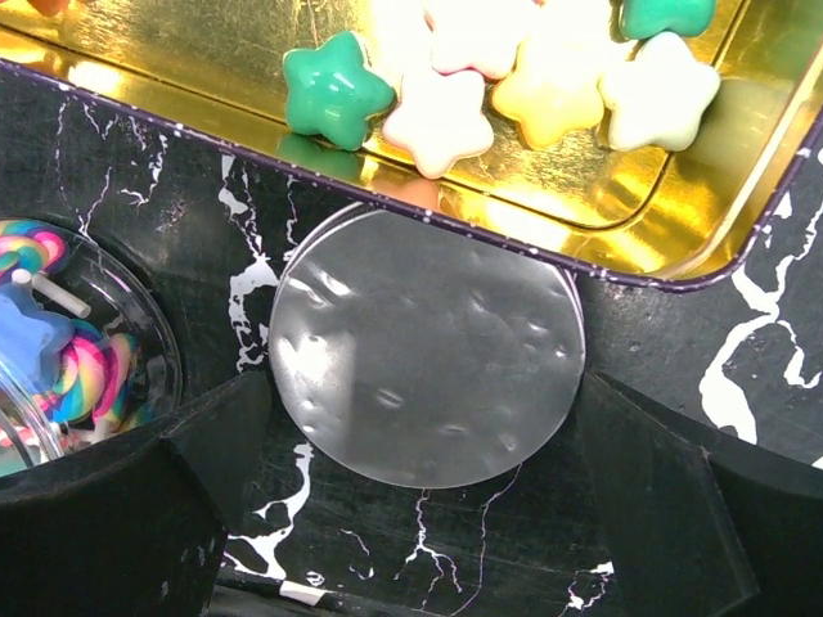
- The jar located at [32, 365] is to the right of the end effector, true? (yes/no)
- no
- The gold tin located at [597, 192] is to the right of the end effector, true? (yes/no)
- yes
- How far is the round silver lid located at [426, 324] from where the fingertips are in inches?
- 0.9 inches
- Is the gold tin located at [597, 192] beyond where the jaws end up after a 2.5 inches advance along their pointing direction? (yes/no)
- no
